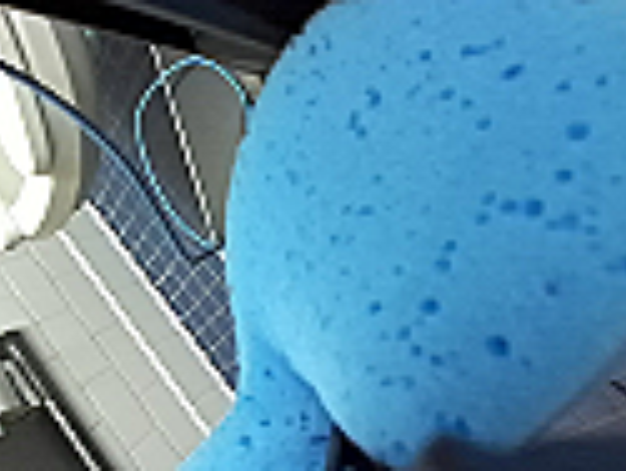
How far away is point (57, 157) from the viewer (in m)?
0.46

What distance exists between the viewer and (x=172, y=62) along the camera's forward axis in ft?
1.51

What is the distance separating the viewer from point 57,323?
898mm

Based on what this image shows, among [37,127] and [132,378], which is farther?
[132,378]

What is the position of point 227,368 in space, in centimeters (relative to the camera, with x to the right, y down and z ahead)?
(-19.5, 30.4, 99.6)

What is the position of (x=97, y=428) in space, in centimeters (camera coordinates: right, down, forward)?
(-41.4, 37.1, 83.1)

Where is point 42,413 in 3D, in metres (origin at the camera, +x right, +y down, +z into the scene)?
(-0.506, 0.333, 0.807)

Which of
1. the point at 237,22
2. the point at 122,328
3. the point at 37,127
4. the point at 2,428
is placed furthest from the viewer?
the point at 122,328

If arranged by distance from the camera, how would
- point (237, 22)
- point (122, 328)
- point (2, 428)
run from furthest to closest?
point (122, 328) → point (2, 428) → point (237, 22)

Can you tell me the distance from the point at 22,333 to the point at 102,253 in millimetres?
249

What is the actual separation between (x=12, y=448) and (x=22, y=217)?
0.50m

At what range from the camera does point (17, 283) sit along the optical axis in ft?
2.95

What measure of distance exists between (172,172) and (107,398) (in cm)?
47.3

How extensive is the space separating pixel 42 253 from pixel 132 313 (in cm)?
23.6

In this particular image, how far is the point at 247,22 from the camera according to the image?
0.13 metres

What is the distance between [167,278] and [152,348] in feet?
0.52

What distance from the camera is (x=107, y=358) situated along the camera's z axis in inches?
35.89

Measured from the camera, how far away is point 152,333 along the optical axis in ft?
3.25

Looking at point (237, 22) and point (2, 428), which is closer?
point (237, 22)

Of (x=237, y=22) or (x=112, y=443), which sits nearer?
(x=237, y=22)

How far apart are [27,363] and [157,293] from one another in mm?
299

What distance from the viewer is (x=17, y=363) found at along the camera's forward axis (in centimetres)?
81.5

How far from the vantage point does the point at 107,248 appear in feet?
3.45
